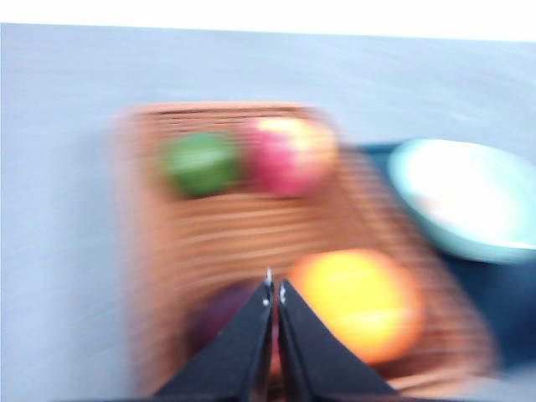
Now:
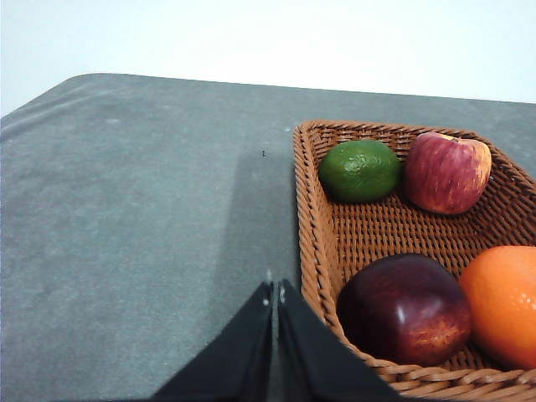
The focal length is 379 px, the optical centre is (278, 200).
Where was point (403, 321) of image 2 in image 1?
hidden
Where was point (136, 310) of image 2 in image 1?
out of view
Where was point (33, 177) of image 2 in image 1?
out of view
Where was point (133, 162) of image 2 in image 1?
out of view
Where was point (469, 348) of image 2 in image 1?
hidden
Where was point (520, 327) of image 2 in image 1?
hidden
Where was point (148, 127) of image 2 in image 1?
out of view
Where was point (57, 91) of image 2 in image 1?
out of view
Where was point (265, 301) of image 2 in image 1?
on the gripper
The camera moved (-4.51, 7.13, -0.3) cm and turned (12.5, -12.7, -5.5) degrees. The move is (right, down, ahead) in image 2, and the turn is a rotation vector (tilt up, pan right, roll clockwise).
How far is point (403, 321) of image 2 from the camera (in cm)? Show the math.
Same point in image 1: hidden, so can't triangulate
Depth by eye ≈ 18.7 cm
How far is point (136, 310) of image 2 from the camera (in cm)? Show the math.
Same point in image 1: out of view, so can't triangulate
Depth by eye ≈ 25.6 cm
